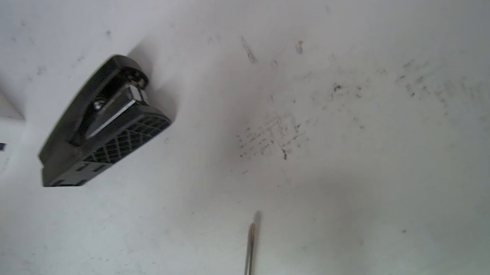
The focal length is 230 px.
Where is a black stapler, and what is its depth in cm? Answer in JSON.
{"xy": [107, 123], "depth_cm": 15.9}
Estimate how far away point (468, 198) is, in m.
0.114
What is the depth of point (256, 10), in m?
0.154
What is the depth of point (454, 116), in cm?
11.7
